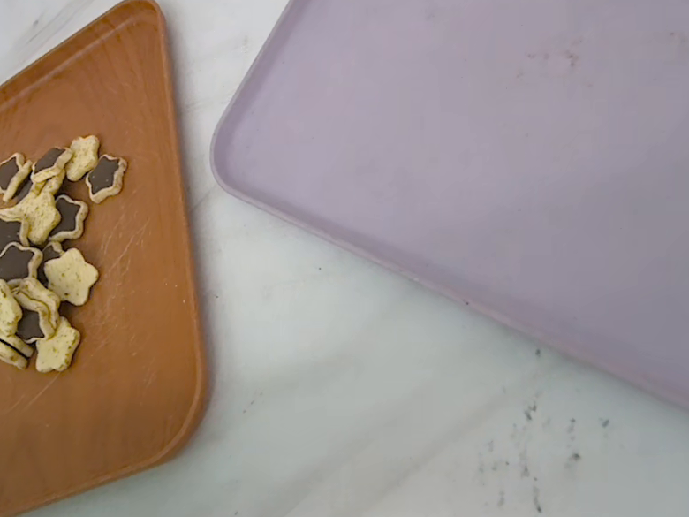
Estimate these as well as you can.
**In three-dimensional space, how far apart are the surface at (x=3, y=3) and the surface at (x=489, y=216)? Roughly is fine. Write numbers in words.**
Fifty centimetres.

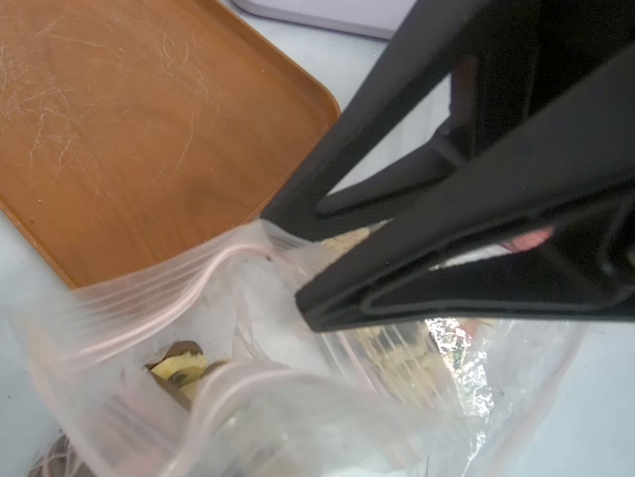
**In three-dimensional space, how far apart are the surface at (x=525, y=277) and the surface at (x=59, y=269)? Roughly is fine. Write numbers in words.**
Eighteen centimetres.

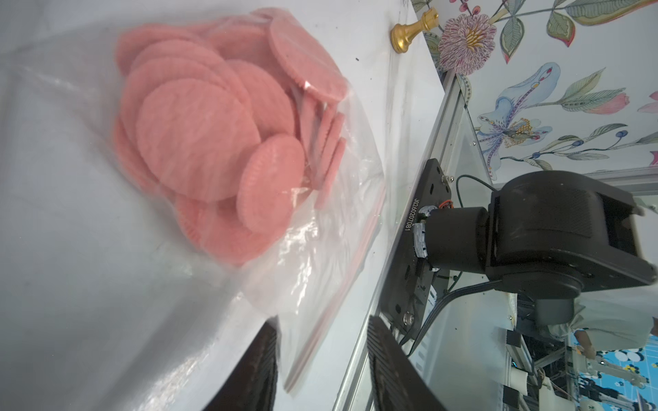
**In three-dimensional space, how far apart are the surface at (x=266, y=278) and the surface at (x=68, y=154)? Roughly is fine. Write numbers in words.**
Ten centimetres.

